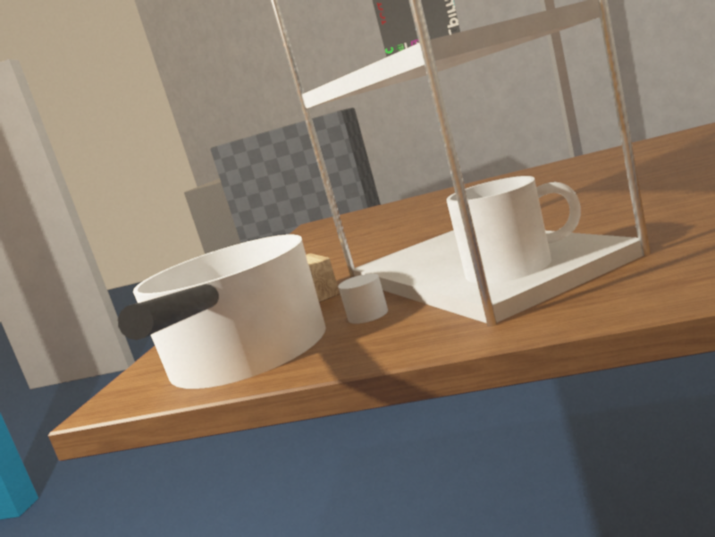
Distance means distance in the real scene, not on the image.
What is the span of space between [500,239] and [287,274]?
0.647 ft

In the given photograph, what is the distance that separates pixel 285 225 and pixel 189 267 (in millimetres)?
1291

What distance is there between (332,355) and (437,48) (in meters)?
0.273

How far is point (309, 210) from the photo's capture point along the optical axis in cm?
195.4

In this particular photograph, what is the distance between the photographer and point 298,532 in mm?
1536

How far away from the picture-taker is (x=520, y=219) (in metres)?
0.570

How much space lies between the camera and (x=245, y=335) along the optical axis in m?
0.564

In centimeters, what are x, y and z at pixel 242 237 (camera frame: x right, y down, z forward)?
(-36.5, -9.8, 201.8)

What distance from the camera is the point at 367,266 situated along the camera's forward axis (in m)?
0.788

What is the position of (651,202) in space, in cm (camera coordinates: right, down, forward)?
(35.8, -8.0, 77.0)

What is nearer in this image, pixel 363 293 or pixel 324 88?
pixel 363 293

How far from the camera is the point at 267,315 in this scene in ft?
1.871

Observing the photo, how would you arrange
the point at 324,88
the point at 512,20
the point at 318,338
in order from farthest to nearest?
the point at 324,88, the point at 318,338, the point at 512,20

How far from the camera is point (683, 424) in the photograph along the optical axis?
1.530 meters

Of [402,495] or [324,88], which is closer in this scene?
[324,88]

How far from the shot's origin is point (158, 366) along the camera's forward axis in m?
0.681

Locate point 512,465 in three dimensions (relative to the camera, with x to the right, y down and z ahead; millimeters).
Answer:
(381, 484, 1559)

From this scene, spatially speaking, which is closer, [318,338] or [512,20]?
[512,20]

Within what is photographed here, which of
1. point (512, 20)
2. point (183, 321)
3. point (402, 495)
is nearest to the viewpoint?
point (512, 20)

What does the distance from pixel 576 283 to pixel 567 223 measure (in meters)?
0.067

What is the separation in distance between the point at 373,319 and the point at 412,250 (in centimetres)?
19.6

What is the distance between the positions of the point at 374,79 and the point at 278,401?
29.6 centimetres

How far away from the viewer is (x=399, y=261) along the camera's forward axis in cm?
76.5
